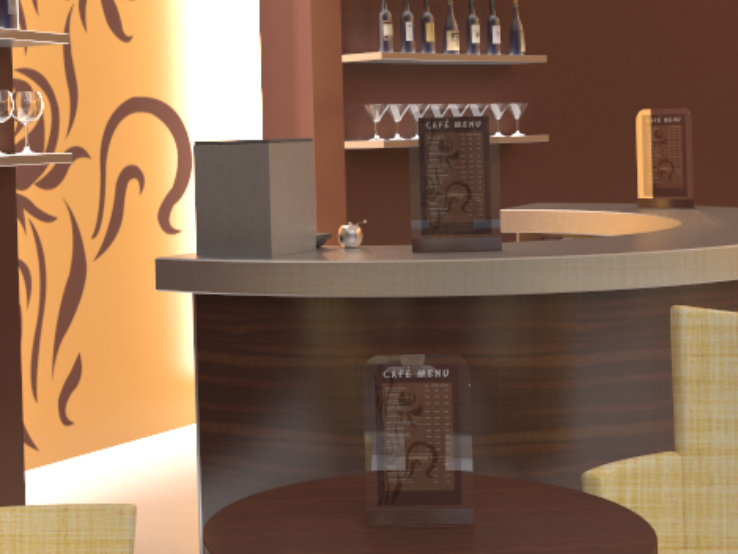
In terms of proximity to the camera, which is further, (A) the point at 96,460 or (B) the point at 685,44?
(B) the point at 685,44

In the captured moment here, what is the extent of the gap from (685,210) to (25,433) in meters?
2.97

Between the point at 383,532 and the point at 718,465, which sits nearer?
the point at 383,532

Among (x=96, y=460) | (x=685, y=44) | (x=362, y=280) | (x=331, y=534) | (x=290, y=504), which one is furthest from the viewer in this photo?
(x=685, y=44)

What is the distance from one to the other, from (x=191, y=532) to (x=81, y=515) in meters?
2.26

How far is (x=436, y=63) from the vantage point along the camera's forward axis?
7.26 metres

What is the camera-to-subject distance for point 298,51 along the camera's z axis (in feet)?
25.7

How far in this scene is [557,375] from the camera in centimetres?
398

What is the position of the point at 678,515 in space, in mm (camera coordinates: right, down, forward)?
(716, 550, 3418)

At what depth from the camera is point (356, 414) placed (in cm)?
397

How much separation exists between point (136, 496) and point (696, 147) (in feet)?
14.2

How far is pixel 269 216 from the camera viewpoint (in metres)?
4.03

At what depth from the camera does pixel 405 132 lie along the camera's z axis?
7140 millimetres

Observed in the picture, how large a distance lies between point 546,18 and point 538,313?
4185 millimetres

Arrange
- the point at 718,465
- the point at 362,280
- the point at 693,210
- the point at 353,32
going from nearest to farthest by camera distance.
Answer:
the point at 718,465, the point at 362,280, the point at 693,210, the point at 353,32

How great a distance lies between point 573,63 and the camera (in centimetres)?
794

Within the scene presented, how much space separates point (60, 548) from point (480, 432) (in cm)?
138

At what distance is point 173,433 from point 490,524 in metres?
4.24

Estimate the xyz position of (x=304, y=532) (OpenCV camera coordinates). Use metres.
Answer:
(-0.13, 0.49, 2.77)

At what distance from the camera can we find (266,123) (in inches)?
315

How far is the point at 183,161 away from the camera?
6.95 m

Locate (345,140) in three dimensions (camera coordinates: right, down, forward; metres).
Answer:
(-0.12, -0.66, 6.81)

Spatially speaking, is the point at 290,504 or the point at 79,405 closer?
the point at 290,504
